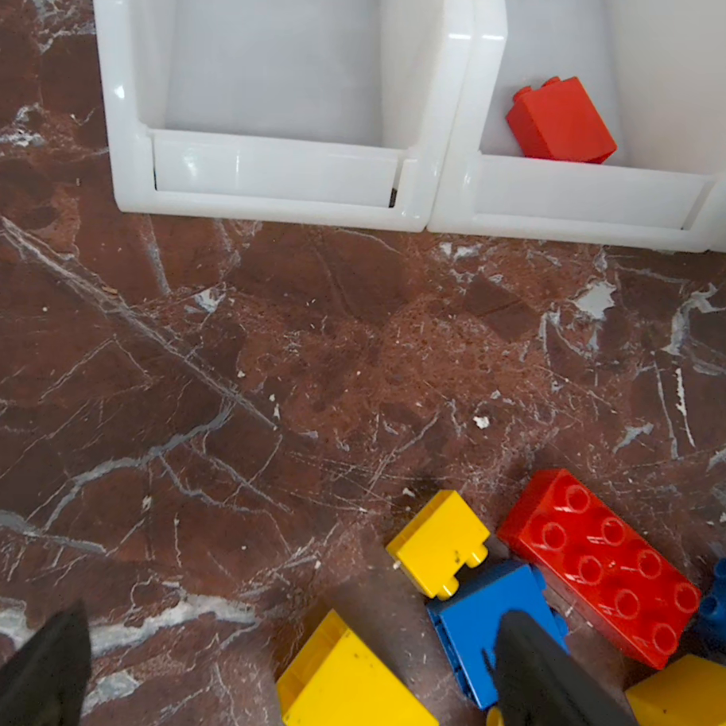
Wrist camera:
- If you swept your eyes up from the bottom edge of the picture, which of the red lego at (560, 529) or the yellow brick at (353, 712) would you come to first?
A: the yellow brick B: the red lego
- A
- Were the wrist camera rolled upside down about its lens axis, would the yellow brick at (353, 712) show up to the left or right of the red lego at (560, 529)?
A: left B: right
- B
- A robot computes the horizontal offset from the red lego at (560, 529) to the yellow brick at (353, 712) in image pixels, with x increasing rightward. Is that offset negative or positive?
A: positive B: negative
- B
